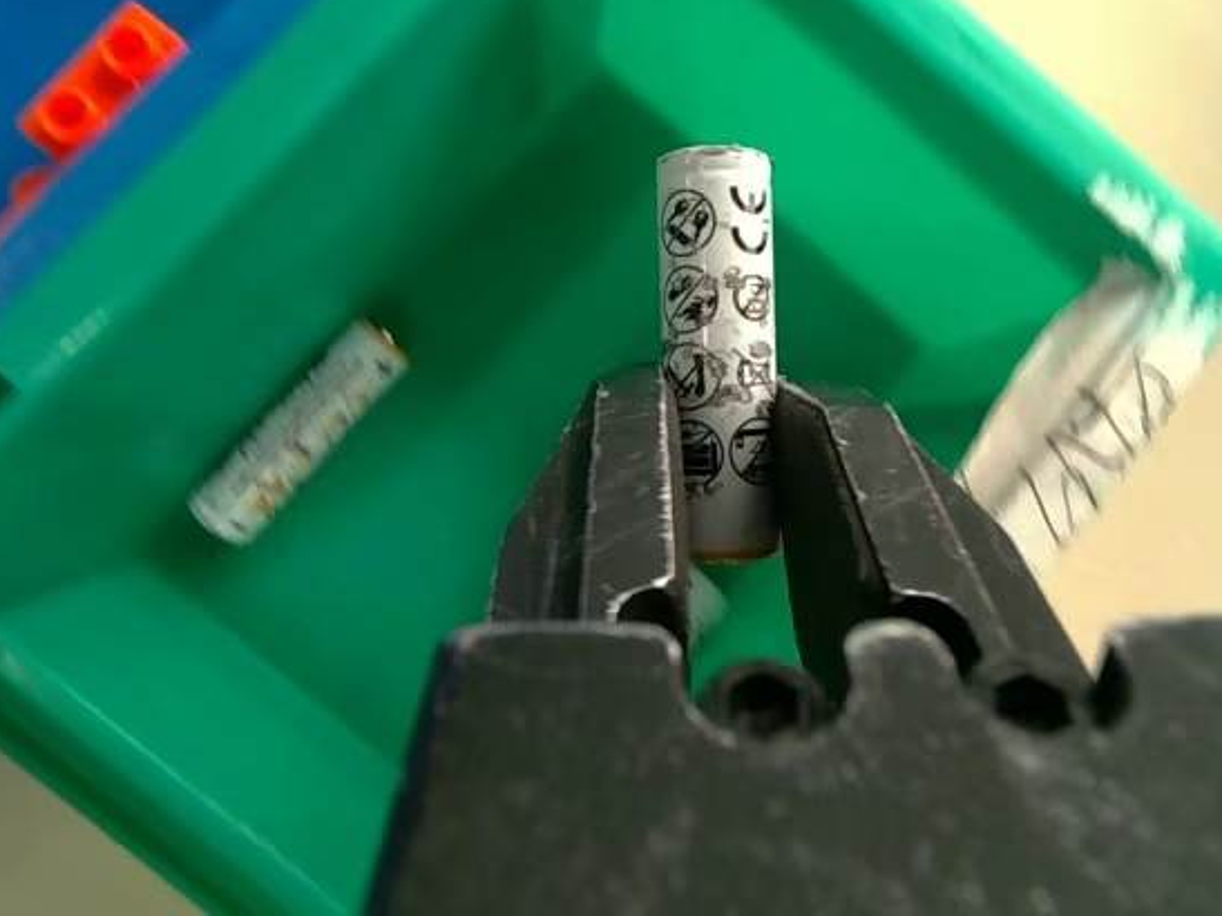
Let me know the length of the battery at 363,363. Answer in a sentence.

I'd put the battery at 363,363 at 0.048 m.

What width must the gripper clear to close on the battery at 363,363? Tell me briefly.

Maybe 0.013 m.

